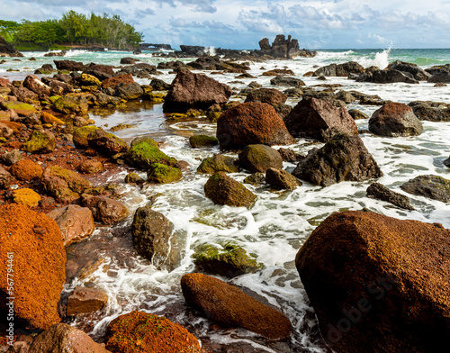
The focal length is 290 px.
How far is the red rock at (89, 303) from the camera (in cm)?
272.3
